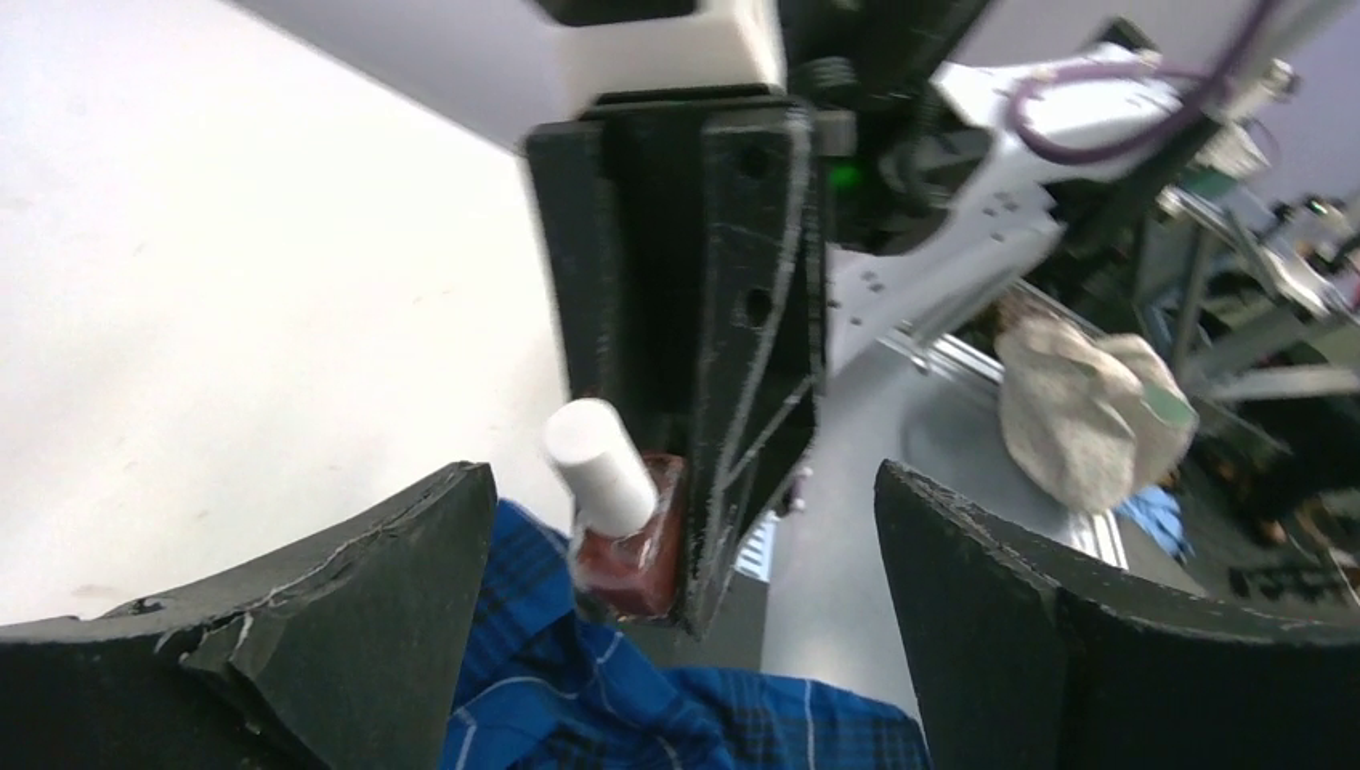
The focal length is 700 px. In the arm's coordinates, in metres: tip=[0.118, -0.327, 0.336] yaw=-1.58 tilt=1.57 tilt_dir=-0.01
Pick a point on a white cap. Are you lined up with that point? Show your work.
White cap: at (592, 453)
Going straight down, the gripper lands at: (657, 503)
Gap right in the picture ≈ -0.023 m
Gap up in the picture ≈ -0.005 m, ignoring height (the point only appears above the landing spot because of the viewpoint)
Picture right, in the arm's axes = (cos(yaw), sin(yaw)) = (cos(-1.58), sin(-1.58)) = (-0.009, -1.000)
Picture up, in the arm's axes = (-sin(yaw), cos(yaw)) = (1.000, -0.009)
Move = gap right * picture right + gap up * picture up = -0.023 * (-0.009, -1.000) + (-0.005) * (1.000, -0.009) = (-0.005, 0.023) m
New position = tip + move = (0.118, -0.327) + (-0.005, 0.023) = (0.113, -0.304) m
Distance to move = sqrt((-0.005)^2 + 0.023^2) = 0.024 m
Lined up (within 0.02 m)? 0.024 >= 0.02, so no
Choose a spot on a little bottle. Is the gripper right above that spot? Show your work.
Little bottle: at (626, 485)
Going straight down, the gripper lands at: (657, 503)
Gap right in the picture ≈ -0.011 m
Gap up in the picture ≈ -0.003 m
Picture right, in the arm's axes = (cos(yaw), sin(yaw)) = (cos(-1.58), sin(-1.58)) = (-0.009, -1.000)
Picture up, in the arm's axes = (-sin(yaw), cos(yaw)) = (1.000, -0.009)
Move = gap right * picture right + gap up * picture up = -0.011 * (-0.009, -1.000) + (-0.003) * (1.000, -0.009) = (-0.003, 0.011) m
New position = tip + move = (0.118, -0.327) + (-0.003, 0.011) = (0.115, -0.316) m
Distance to move = sqrt((-0.003)^2 + 0.011^2) = 0.011 m
Lined up (within 0.02 m)? 0.011 < 0.02, so yes
